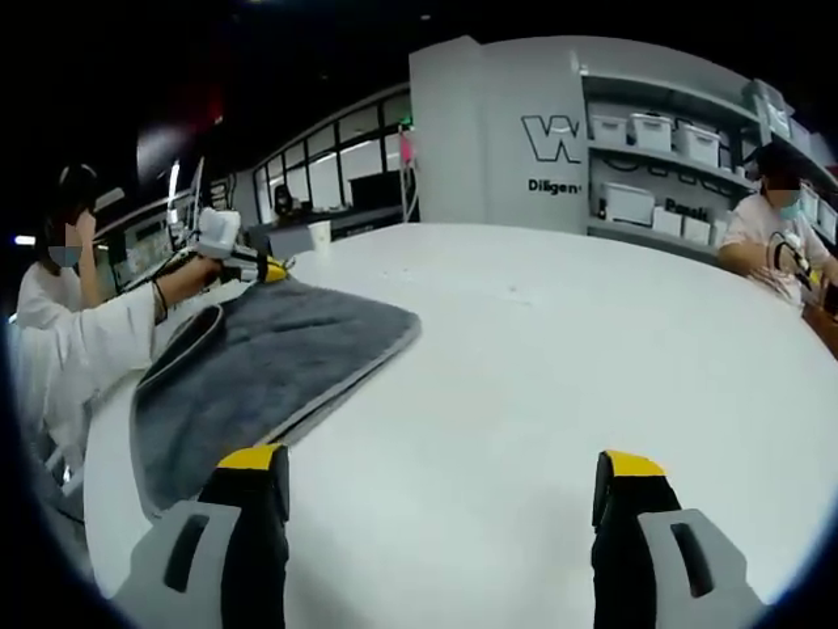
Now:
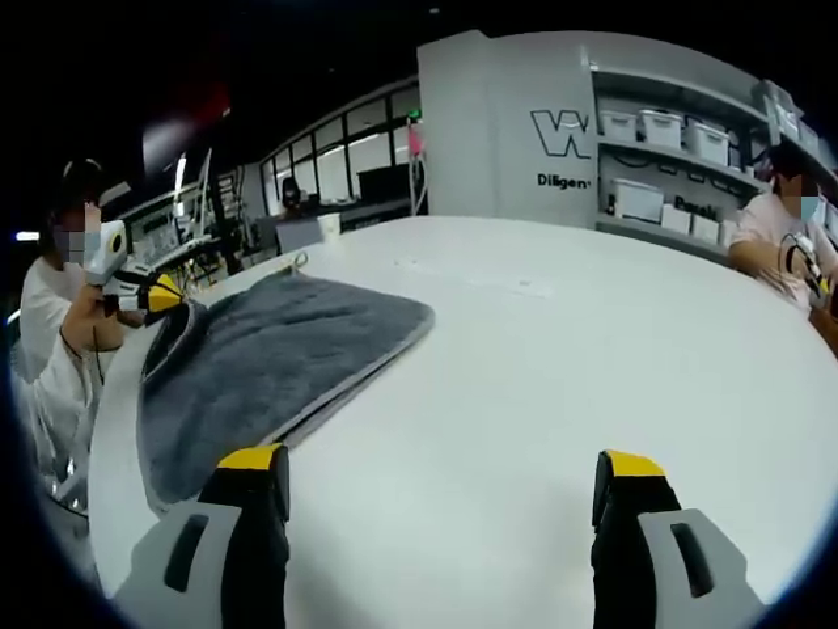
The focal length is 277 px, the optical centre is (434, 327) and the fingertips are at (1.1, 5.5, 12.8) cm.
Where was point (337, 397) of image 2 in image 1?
[324, 404]
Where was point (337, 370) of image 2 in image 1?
[324, 377]
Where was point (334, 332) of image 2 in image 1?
[322, 340]
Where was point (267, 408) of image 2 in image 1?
[257, 415]
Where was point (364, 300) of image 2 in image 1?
[352, 308]
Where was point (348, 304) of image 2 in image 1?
[337, 312]
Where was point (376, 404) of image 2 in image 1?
[366, 409]
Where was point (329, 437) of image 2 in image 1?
[319, 442]
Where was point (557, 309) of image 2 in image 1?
[545, 315]
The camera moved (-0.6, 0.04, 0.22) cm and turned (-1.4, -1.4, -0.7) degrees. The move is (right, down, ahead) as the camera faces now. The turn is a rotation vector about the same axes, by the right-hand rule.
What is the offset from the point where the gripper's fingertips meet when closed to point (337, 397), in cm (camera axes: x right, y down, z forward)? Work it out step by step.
Same point in image 1: (324, 404)
Lens distortion: small
Without the rotation = (324, 404) rotated by (1.4, 1.4, 0.7) degrees = (332, 395)
Shift in x = 332 - 337 = -5 px, too small to triangulate
Depth by eye ~ 19.3 cm
Right of the camera ~ -7.2 cm
Down from the camera ~ 5.2 cm
Offset = (right, down, depth) - fingertips = (-7.2, 5.2, 19.3) - (1.1, 5.5, 12.8) = (-8.3, -0.3, 6.5) cm
Between the fingers? no
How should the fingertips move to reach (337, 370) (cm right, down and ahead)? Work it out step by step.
Same point in image 1: (324, 377)
Lens distortion: small
Without the rotation = (324, 377) rotated by (1.4, 1.4, 0.7) degrees = (332, 368)
Shift in x = 332 - 337 = -5 px, too small to triangulate
Depth by eye ~ 21.2 cm
Right of the camera ~ -7.9 cm
Down from the camera ~ 3.4 cm
Offset = (right, down, depth) - fingertips = (-7.9, 3.4, 21.2) - (1.1, 5.5, 12.8) = (-9.0, -2.1, 8.4) cm
Between the fingers? no
